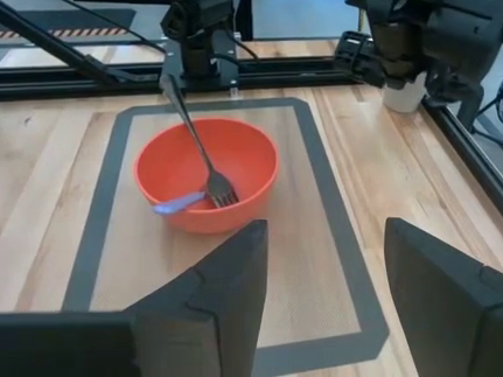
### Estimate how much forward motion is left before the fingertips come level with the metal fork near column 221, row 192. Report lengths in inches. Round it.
11in.

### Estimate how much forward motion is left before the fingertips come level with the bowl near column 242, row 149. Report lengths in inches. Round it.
14in.

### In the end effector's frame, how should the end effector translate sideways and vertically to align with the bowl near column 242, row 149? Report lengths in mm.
76mm to the left, 85mm down.

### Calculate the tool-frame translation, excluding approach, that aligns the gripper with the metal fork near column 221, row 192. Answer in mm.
94mm to the left, 117mm down.

